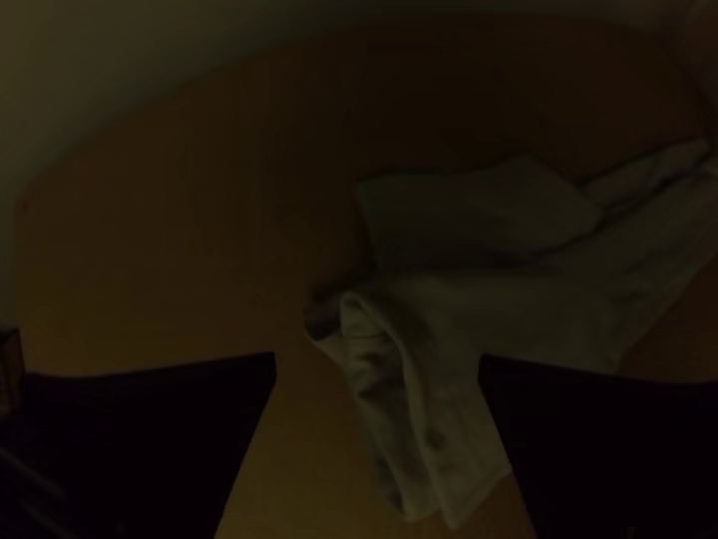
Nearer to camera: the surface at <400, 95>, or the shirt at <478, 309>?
the shirt at <478, 309>

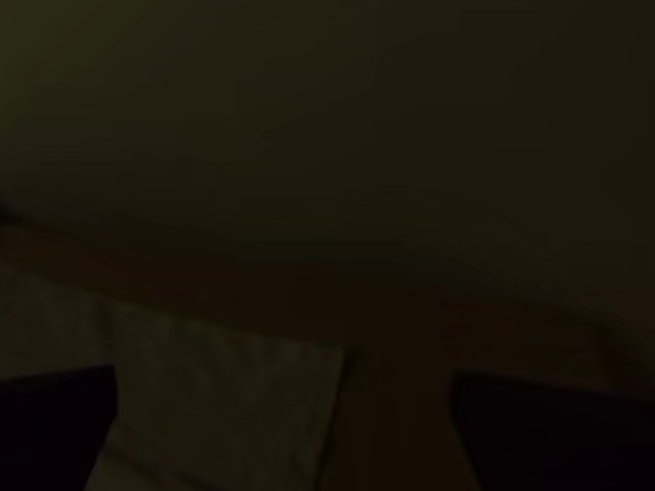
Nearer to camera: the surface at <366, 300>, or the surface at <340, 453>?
the surface at <340, 453>

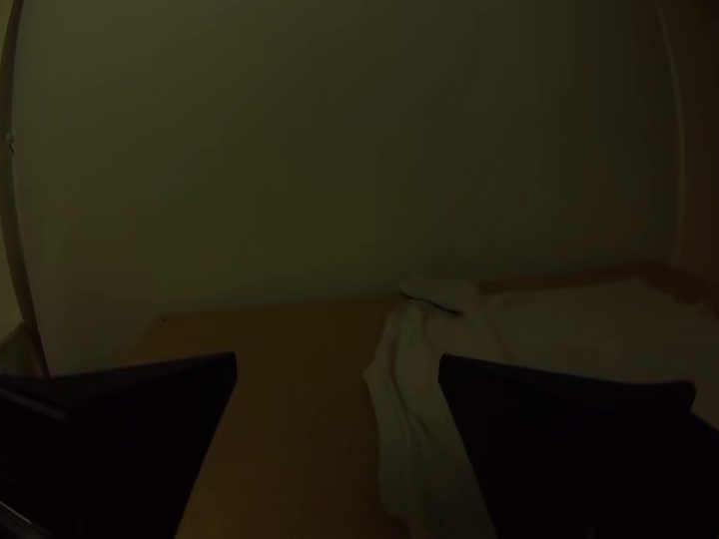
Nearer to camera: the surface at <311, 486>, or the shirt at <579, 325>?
the surface at <311, 486>

